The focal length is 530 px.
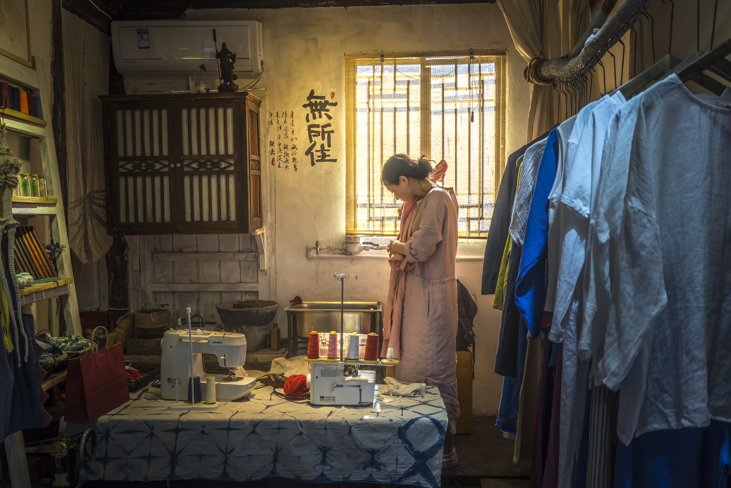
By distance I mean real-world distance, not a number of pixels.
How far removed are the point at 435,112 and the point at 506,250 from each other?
6.29ft

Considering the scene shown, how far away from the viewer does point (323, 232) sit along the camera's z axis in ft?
13.7

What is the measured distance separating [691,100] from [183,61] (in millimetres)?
3549

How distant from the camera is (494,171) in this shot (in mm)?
4035

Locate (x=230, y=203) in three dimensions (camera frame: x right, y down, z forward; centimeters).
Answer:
(-96, -29, 376)

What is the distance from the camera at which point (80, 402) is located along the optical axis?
2293mm

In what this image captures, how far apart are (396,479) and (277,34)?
10.8 ft

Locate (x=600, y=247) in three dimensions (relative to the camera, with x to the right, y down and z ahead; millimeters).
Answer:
(664, 11, 1493)

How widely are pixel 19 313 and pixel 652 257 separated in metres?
2.25

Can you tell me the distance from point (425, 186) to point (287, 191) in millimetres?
1381

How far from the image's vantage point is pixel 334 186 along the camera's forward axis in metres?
4.15

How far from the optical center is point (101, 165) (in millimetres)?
3963

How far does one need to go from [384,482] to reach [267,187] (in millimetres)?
2530

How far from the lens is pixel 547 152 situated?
1.81m

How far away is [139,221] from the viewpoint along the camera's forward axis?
379cm

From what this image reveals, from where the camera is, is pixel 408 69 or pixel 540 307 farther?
pixel 408 69

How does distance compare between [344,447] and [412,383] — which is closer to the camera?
[344,447]

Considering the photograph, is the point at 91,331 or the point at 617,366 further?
the point at 91,331

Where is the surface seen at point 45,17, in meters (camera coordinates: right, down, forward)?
(-2.00, -1.42, 3.31)

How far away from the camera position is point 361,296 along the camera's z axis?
417 cm

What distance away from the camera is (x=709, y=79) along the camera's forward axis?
4.99ft

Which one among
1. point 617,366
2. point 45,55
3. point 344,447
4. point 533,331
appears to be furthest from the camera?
point 45,55

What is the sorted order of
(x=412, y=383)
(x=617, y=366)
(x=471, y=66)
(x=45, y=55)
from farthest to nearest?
(x=471, y=66)
(x=45, y=55)
(x=412, y=383)
(x=617, y=366)
